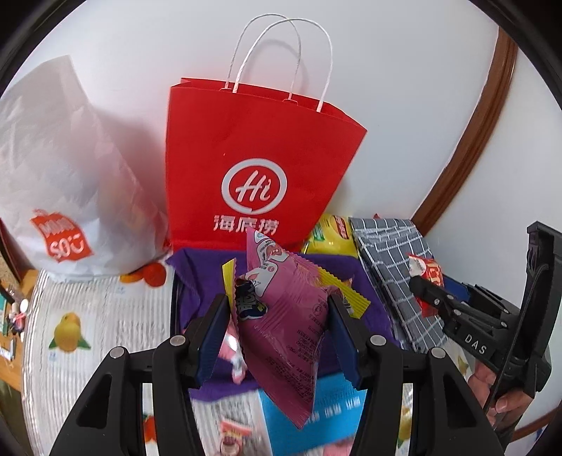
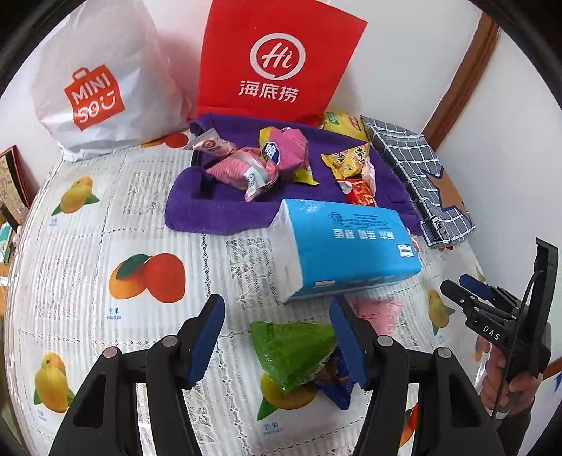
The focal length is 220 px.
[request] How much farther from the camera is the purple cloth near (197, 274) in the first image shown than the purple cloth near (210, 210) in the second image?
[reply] 12.2 centimeters.
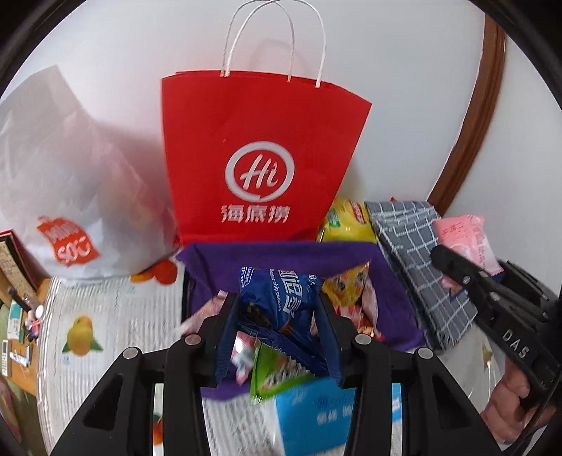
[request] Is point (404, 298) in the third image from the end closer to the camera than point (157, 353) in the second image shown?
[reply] No.
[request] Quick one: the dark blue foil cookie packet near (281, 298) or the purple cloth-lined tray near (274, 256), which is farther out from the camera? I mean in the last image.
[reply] The purple cloth-lined tray.
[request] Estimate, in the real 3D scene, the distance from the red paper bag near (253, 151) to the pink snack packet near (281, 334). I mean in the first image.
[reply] ~19.9 centimeters.
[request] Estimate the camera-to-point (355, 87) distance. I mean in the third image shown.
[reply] ~27.6 centimeters.
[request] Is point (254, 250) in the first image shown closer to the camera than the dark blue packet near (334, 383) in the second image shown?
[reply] Yes.
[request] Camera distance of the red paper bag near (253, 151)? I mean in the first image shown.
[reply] ~22.8 centimeters.
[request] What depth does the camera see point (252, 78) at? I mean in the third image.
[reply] ~15.9 centimeters.
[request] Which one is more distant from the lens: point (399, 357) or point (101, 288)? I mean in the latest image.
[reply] Point (101, 288).
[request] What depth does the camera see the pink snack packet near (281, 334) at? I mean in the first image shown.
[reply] ~10.1 centimeters.
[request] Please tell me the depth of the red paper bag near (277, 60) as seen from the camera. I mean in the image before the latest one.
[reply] ~23.7 centimeters.
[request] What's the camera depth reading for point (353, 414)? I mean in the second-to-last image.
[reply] ~15.1 centimeters.
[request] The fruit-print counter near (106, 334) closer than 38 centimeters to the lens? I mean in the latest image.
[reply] Yes.
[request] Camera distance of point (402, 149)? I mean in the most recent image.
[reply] ~39.6 centimeters.
